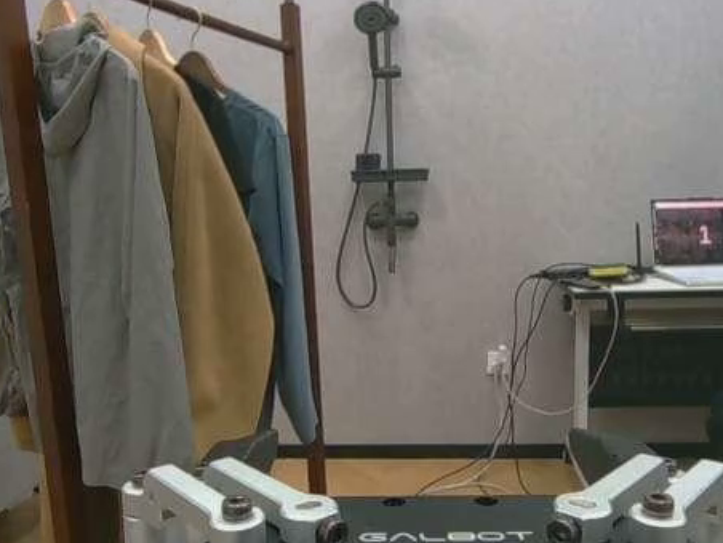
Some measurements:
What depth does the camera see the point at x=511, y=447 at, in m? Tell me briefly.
Estimated at 2.39 metres.
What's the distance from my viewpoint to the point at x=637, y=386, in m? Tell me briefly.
It's 2.12 metres away.
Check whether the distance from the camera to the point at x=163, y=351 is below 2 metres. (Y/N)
Y
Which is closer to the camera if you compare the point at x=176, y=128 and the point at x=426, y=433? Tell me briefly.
The point at x=176, y=128 sits closer.
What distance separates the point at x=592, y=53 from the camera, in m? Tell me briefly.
It's 2.21 metres away.
